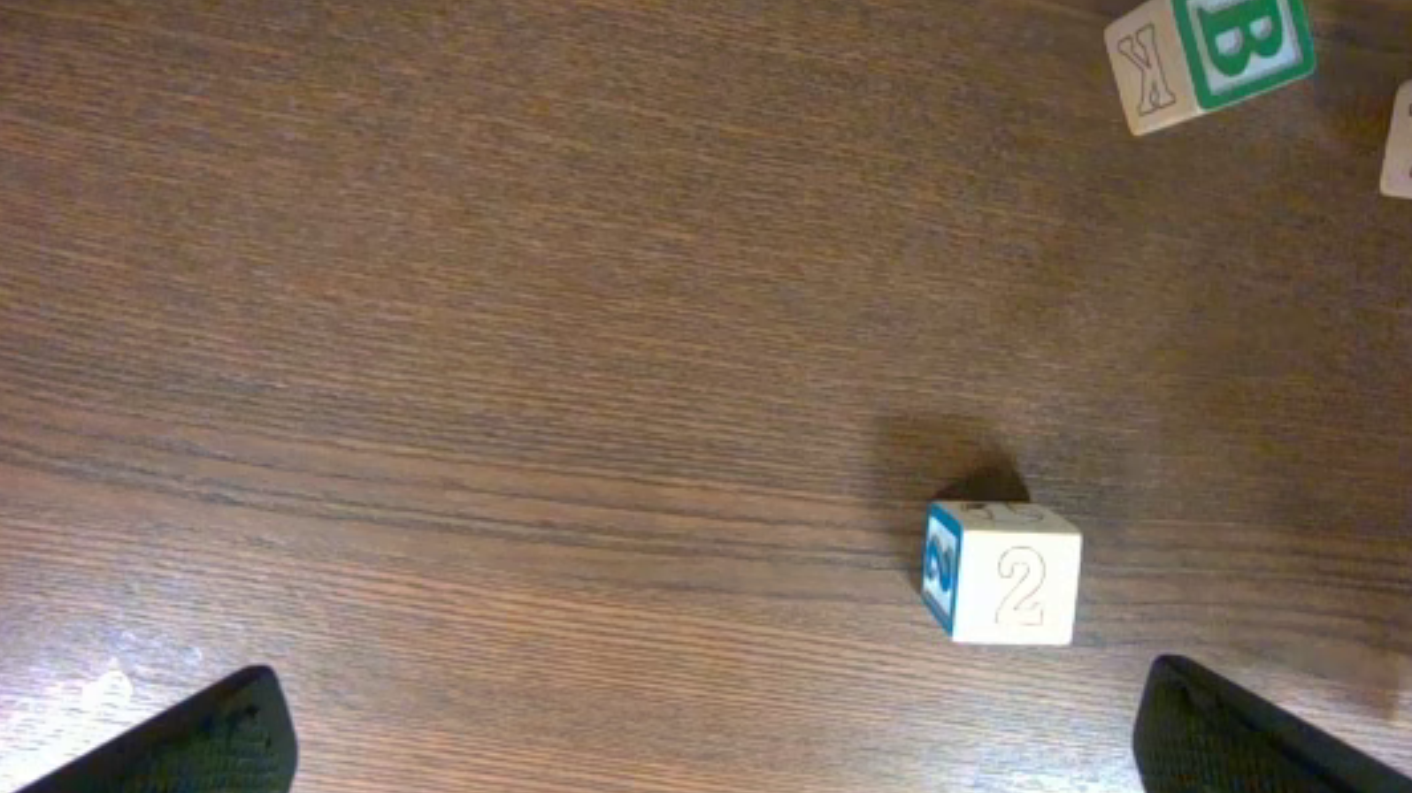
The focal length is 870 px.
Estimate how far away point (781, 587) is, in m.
0.240
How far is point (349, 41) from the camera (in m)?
0.218
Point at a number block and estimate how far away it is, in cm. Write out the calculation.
Pixel: (999, 576)
Opposite edges: (925, 567), (1076, 579)
Apparent size = √((1076 − 925)² + (579 − 567)²) = 151 px
Real size ≈ 3.7 cm
Distance from the camera = focal length × real size / apparent size = 870 × 3.7 / 151 = 21.3 cm
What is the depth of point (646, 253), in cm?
22.8
